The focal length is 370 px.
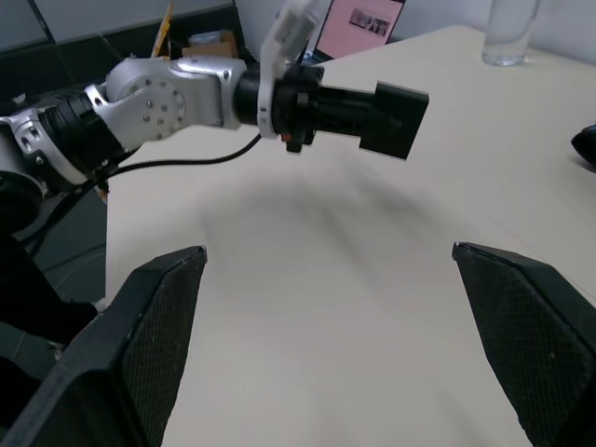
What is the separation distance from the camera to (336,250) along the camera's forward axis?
358mm

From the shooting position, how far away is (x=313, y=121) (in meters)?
0.310

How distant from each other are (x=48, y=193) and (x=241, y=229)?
0.180m

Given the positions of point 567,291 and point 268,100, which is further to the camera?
point 268,100

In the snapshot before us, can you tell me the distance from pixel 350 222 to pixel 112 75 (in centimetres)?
25.3

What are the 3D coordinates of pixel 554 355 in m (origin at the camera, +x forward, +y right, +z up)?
(0.063, 0.045, -0.023)

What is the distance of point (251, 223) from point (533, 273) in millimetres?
343

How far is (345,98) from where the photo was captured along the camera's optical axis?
0.300 metres

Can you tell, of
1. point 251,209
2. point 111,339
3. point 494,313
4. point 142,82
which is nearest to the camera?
point 111,339

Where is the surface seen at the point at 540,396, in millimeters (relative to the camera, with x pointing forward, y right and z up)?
(67, 45, -32)

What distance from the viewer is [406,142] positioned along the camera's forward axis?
312 mm

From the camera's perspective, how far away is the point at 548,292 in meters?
0.068

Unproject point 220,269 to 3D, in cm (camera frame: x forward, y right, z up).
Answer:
(36.3, -7.2, -4.6)

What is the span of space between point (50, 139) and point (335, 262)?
0.851 feet

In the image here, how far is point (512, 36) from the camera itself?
0.584 m

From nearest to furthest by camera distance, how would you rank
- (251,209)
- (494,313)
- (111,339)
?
(111,339), (494,313), (251,209)

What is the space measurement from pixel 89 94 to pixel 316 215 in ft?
0.772

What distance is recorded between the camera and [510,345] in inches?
3.00

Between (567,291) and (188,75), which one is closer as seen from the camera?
(567,291)

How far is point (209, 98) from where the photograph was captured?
318 millimetres

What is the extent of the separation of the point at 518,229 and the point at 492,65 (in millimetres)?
396

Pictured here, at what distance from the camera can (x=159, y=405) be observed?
6.8 centimetres

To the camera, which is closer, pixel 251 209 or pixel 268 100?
pixel 268 100
